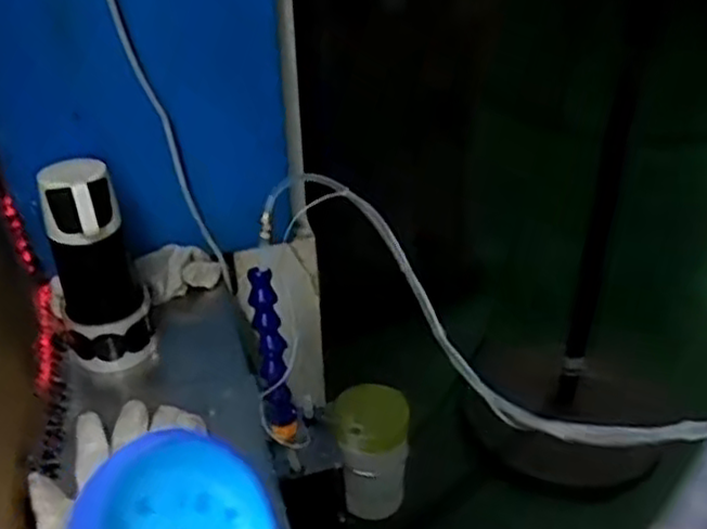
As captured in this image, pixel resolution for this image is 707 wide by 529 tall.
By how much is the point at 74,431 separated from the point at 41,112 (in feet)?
1.03

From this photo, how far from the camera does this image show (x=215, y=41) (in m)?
0.83

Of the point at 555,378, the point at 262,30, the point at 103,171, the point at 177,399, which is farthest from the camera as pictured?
the point at 555,378

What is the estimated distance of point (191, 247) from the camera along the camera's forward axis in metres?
0.83

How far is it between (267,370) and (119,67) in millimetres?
321

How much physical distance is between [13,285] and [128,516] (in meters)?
0.52

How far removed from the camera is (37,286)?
79.1cm

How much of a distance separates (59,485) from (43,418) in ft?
0.25

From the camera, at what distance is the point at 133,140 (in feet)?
2.51

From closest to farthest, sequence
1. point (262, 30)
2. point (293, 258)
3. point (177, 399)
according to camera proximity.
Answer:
point (177, 399), point (262, 30), point (293, 258)

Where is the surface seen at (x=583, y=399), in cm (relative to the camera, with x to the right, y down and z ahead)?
(54.8, 32.1, 179.3)

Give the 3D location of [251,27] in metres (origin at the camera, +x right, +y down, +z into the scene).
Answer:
(-0.109, -0.251, 0.799)

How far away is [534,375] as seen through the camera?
173.3 cm

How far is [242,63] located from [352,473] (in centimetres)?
45.4

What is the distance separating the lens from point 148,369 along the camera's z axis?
75.6cm

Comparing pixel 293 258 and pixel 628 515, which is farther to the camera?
pixel 628 515

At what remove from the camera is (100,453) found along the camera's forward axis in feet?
2.06

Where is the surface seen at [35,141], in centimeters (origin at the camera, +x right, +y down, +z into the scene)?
(-32.1, -12.4, 76.0)

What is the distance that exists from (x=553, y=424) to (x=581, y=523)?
3.096 ft

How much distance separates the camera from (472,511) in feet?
4.29

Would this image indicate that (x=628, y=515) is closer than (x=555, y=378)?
Yes

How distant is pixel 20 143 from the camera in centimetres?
76.0

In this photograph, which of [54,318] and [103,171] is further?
[54,318]
